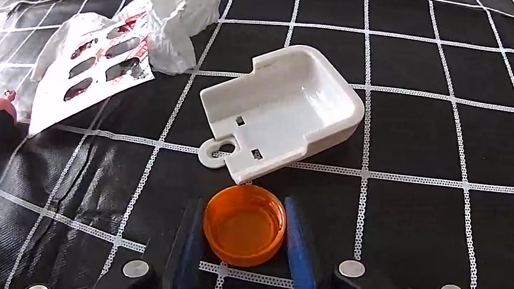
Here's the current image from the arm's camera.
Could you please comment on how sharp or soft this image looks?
The image looks somewhat soft, with limited fine detail.
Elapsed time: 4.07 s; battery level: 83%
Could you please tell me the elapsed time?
4.07 s
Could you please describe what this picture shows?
A small round orange object sits between the gripper's fingers on a dark surface with a white grid, with a white plastic tray-like piece and some crumpled white material behind it.
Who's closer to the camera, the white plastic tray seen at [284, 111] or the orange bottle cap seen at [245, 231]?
I'd say the orange bottle cap.
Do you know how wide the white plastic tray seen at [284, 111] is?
Somewhere near 7.0 cm.
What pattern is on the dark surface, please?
A grid of white lines
